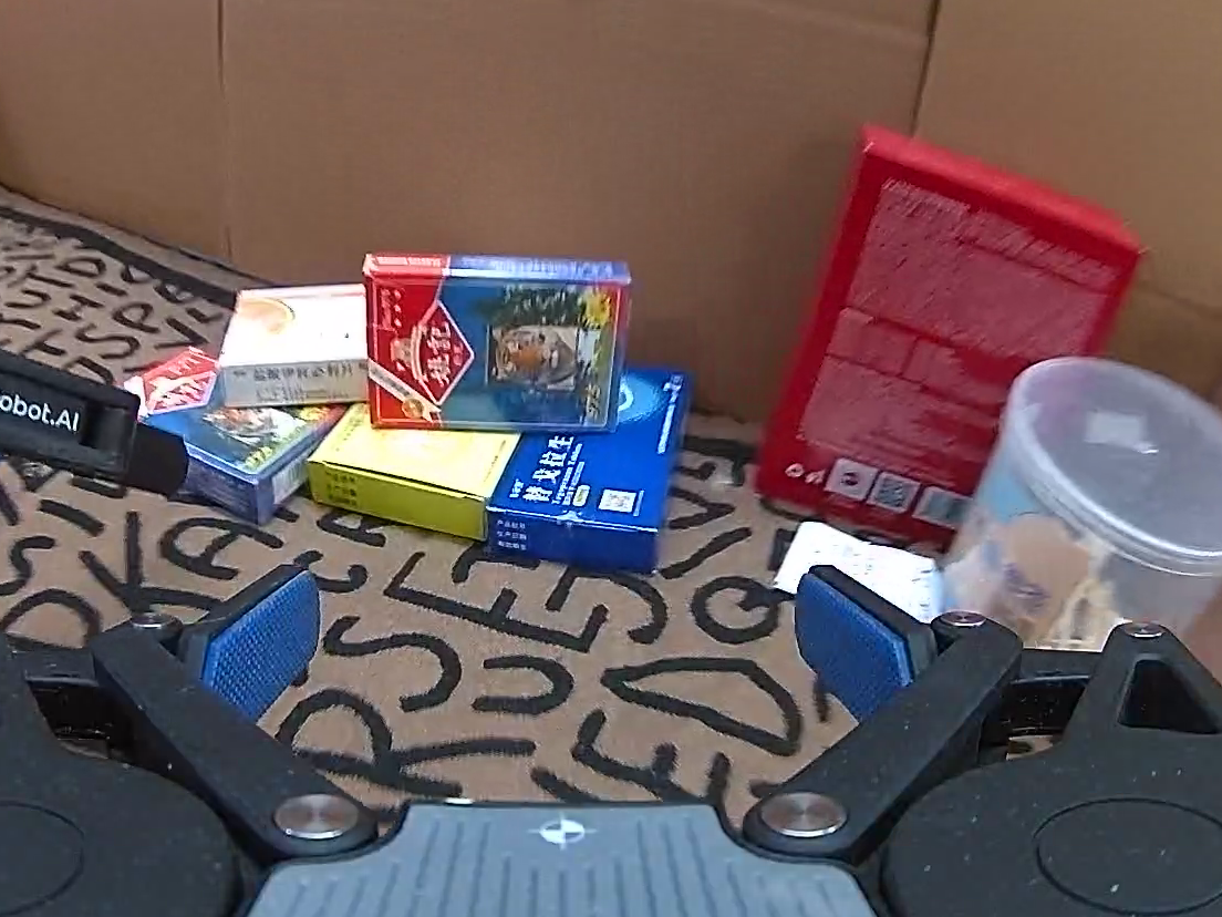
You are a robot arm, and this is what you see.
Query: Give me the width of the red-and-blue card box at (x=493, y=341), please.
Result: The red-and-blue card box at (x=493, y=341): about 6.3 cm.
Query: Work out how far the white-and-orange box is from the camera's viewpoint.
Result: I'd estimate 30.7 cm.
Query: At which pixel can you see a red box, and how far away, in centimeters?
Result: (x=939, y=325), 25.3 cm
